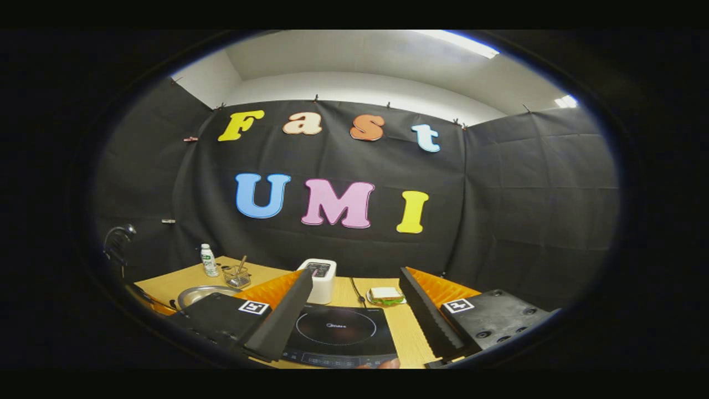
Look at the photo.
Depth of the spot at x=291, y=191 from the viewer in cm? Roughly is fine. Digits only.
81
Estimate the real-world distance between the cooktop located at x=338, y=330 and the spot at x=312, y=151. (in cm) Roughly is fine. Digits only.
88
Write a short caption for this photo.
A gripper's view of a kitchen-style tabletop in front of a black curtain with colourful letters.
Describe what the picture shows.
A fisheye view shows two gripper jaws over a wooden table with a black cooktop, a white appliance, a bottle and other items, with the colourful letters "Fast UMI" on a black curtain behind.
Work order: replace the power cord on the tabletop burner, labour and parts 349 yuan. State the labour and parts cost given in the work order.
The labour and parts cost is 349 yuan.
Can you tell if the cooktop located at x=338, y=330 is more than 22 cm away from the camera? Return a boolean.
true
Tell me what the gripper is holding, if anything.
The gripper's jaws are open and it isn't holding anything.
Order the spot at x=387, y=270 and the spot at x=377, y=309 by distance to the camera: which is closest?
spot at x=377, y=309
